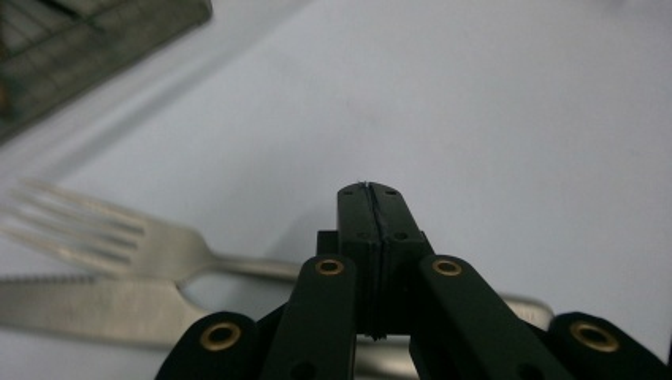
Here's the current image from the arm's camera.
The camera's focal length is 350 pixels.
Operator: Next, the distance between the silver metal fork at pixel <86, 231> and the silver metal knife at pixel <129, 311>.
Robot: That's roughly 3.7 cm.
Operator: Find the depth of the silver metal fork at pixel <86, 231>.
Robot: Roughly 12.9 cm from the viewpoint.
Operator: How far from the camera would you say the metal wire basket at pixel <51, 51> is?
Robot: I'd estimate 13.9 cm.
